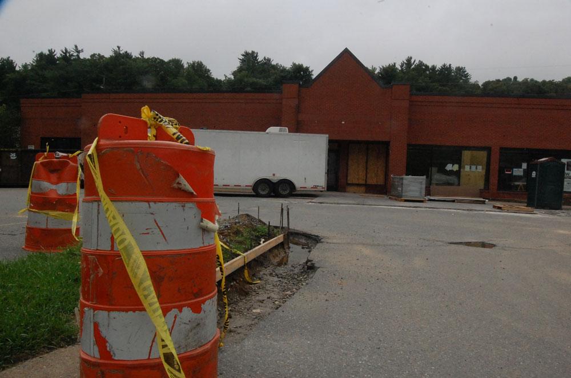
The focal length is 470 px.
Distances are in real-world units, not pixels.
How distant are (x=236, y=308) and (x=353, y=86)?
24450mm

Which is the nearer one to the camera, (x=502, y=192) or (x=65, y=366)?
(x=65, y=366)

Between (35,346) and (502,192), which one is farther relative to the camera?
(502,192)

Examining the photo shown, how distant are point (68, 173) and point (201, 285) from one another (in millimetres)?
6276

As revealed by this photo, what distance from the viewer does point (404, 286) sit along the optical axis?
673 cm

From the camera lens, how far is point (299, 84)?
29.2m

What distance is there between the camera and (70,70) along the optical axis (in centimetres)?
6294

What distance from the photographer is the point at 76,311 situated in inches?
144

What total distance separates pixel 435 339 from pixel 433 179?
25523 mm

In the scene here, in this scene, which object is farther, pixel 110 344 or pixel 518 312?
pixel 518 312

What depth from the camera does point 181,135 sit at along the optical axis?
331cm

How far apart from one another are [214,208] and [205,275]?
42cm

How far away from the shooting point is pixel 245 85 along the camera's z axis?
7319cm

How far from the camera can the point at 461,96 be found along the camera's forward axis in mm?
28469

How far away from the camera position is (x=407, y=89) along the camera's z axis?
28.2 meters

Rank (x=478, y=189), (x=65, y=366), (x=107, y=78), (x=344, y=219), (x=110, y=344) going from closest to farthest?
(x=110, y=344)
(x=65, y=366)
(x=344, y=219)
(x=478, y=189)
(x=107, y=78)

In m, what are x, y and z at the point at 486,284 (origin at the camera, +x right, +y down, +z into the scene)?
(2.99, 1.42, 7.00)

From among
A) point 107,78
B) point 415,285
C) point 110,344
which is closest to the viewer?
point 110,344

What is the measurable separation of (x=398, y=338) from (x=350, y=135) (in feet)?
80.3

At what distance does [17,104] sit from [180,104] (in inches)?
1383

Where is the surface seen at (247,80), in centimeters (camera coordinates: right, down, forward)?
(-600, -1713, 7444)

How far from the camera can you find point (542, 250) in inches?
393

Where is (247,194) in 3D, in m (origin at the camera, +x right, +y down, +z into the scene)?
(-2.05, 0.28, 25.48)
